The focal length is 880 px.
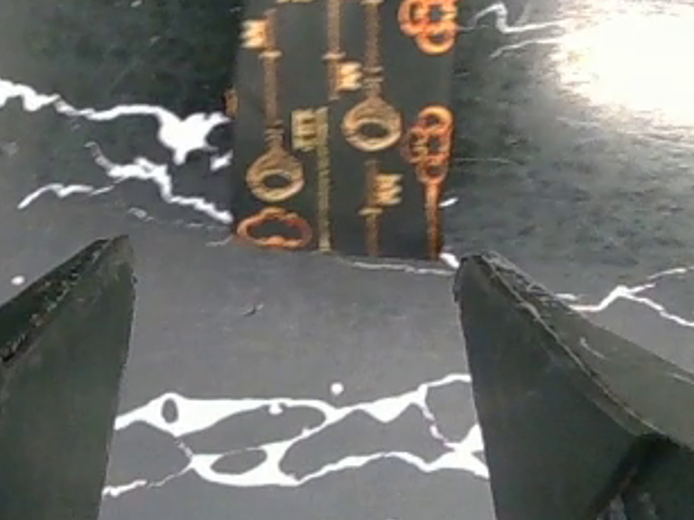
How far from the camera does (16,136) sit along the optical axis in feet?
0.548

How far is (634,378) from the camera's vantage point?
0.093 m

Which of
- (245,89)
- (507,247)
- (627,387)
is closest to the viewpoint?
(627,387)

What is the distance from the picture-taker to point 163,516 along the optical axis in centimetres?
21.4

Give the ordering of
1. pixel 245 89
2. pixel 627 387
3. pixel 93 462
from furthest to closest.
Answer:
1. pixel 245 89
2. pixel 93 462
3. pixel 627 387

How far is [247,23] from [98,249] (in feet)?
0.145

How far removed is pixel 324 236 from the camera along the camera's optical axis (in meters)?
0.158

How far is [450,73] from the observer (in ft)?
0.473

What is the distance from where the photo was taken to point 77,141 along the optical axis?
0.167 meters

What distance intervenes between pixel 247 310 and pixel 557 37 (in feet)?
0.269

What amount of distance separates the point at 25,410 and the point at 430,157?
8.1cm

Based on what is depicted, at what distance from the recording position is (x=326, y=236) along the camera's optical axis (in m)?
0.158

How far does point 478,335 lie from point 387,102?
0.041m

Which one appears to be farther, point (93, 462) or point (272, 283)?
point (272, 283)

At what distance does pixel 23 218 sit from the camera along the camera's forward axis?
176 mm

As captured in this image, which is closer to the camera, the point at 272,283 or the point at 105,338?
the point at 105,338

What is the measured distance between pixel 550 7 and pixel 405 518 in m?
0.120

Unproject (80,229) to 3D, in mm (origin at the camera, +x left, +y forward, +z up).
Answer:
(54, 177, 6)

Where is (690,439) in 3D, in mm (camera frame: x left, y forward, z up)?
(-28, 75, -14)

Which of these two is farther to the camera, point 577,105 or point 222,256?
point 222,256

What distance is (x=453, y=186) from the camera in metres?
0.167

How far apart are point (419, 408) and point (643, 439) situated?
0.383ft

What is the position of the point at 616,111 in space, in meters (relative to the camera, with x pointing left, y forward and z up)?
(-0.048, 0.158, 0.027)
